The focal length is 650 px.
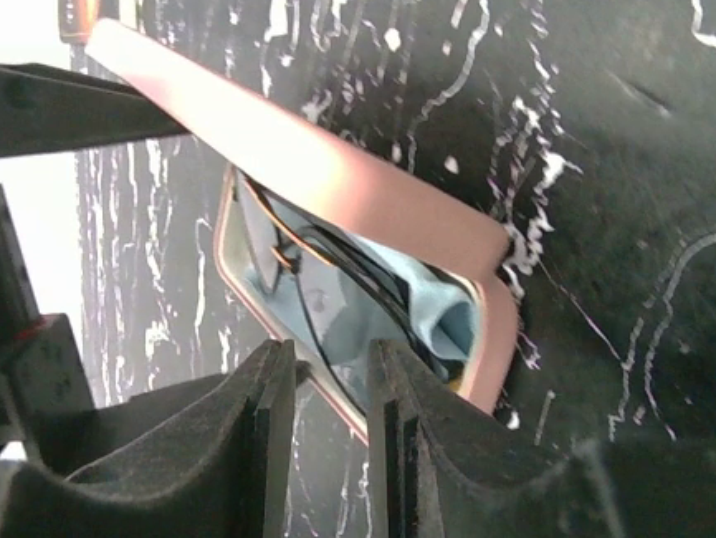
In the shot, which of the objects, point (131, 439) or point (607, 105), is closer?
point (607, 105)

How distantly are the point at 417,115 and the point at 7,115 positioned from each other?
0.115 metres

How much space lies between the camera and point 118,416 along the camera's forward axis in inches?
8.61

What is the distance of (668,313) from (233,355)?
0.252 meters

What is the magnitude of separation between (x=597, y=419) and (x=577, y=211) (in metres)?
0.051

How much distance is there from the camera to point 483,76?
0.179 metres

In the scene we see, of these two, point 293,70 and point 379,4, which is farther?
point 293,70

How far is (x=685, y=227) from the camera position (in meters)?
0.137

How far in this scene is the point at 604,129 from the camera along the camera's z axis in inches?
5.90

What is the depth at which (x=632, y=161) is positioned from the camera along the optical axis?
145 millimetres

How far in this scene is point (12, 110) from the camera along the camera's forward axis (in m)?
0.146

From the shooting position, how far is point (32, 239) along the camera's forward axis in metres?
0.678

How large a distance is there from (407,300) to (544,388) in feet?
0.153

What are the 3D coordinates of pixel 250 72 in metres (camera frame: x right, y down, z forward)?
(-0.049, -0.090, 0.296)

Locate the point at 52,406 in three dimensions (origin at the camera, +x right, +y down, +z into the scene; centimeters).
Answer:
(-9.5, 4.3, 19.9)

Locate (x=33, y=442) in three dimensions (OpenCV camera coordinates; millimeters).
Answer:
(-93, 50, 184)

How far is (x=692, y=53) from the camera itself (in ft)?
0.432

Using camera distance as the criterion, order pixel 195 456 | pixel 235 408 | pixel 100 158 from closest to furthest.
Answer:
pixel 195 456 → pixel 235 408 → pixel 100 158

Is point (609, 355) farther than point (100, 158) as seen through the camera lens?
No

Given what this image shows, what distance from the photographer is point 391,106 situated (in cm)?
21.4

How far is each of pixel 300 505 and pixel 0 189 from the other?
0.191 meters

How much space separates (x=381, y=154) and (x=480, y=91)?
5.0 centimetres

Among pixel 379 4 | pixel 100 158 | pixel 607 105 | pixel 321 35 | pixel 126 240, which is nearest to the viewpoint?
pixel 607 105
